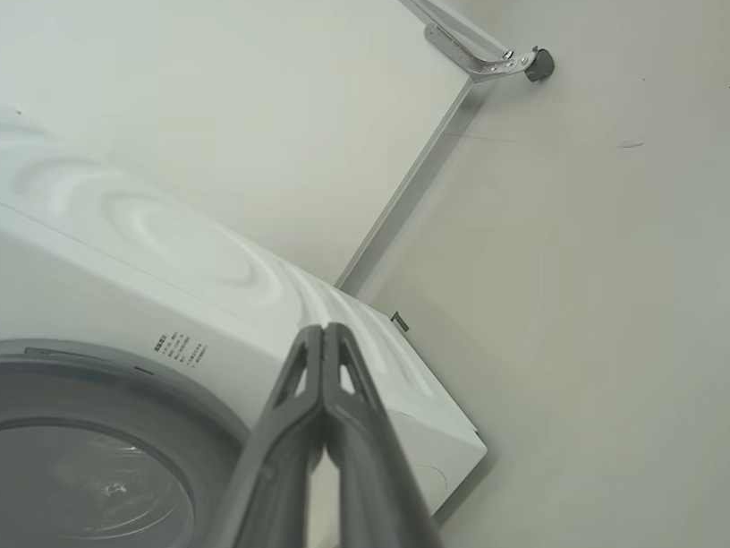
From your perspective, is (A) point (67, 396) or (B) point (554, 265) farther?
(B) point (554, 265)

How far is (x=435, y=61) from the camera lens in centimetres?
105.0

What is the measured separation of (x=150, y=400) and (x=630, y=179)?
68.1 centimetres

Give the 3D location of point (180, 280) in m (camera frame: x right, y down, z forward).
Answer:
(-0.199, 0.007, 0.465)

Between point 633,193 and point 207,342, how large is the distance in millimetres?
597

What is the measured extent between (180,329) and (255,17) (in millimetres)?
766

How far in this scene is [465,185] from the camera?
102.4 centimetres

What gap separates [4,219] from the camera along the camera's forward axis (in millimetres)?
349

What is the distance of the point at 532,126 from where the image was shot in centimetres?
91.2

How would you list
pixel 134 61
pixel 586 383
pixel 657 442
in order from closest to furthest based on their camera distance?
pixel 657 442, pixel 586 383, pixel 134 61

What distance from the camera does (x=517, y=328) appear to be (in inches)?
27.54

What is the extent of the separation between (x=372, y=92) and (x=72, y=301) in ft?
2.734

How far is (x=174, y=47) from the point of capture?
870 mm

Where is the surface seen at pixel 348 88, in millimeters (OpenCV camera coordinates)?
(-39, -418, 1005)

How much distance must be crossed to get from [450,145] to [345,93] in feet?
1.056

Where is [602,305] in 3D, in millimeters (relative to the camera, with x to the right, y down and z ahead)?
(306, 41, 600)

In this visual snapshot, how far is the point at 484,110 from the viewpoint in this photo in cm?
111.0

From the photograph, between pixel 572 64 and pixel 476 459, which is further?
pixel 572 64

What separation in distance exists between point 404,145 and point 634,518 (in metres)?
0.857

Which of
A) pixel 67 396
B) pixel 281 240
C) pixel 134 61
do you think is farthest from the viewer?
pixel 281 240

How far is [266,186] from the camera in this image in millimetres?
1010

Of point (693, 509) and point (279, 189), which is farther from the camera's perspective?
point (279, 189)

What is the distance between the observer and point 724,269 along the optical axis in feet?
1.642
